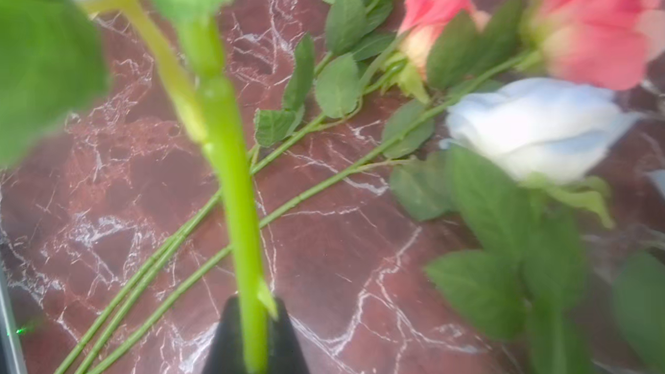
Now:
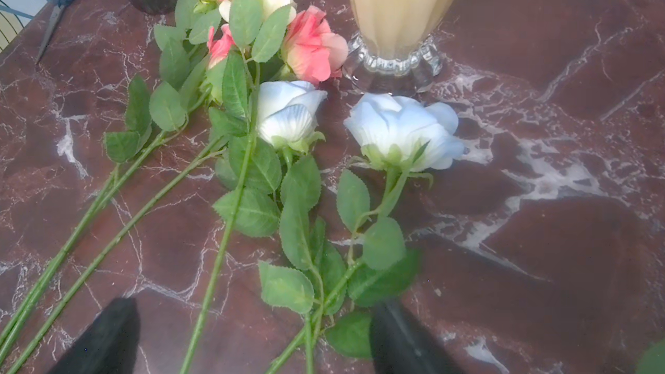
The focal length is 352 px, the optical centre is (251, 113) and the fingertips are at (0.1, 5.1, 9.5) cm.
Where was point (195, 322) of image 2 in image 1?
out of view
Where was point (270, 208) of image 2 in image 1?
[508, 290]
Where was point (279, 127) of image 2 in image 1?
[549, 161]
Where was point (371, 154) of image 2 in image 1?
out of view
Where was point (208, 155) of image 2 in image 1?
[383, 161]
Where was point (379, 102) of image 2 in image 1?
out of view
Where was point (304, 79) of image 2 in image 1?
[572, 79]
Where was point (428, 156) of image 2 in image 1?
out of view
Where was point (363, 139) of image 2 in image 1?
out of view
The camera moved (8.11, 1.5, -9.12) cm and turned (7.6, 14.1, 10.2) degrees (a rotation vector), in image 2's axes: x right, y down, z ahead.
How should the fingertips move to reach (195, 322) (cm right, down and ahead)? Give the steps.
Same point in image 1: out of view, so can't triangulate
Estimated depth ≈ 29.4 cm
Right of the camera ≈ -4.7 cm
Down from the camera ≈ 16.3 cm
From the fingertips = (right, down, depth) − fingertips = (-4.7, 16.3, 29.4) − (0.1, 5.1, 9.5) = (-4.8, 11.2, 19.9) cm
Between the fingers? no
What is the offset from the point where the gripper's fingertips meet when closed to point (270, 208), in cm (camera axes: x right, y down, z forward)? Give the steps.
Same point in image 1: (508, 290)
Lens distortion: small
Corrected for the turn = (508, 290) rotated by (-7.6, -14.1, -10.2) degrees = (432, 283)
Shift in x = 432 − 270 = 162 px
Pixels from centre = 432 − 251 = 181 px
Depth = (focal length × move right − pixels from centre × move ahead) ÷ shift = (352 × 8.11 − 181 × (-9.12)) ÷ 162 = (2854.72 − (-1650.72)) ÷ 162 = 4505.44 ÷ 162 = 27.8 cm
Right of the camera ≈ 1.5 cm
Down from the camera ≈ 7.0 cm
From the fingertips = (right, down, depth) − fingertips = (1.5, 7.0, 27.8) − (0.1, 5.1, 9.5) = (1.4, 1.9, 18.3) cm
Between the fingers? no
